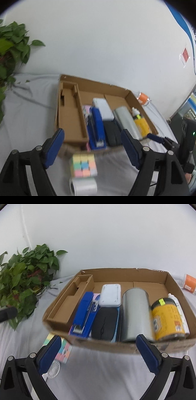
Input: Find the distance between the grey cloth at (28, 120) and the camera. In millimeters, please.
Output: about 244mm
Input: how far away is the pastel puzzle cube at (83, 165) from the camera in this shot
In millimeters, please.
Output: about 176mm
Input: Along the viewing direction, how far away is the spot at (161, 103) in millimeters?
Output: about 1216mm
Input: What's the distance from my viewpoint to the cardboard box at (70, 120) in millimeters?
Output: about 269mm
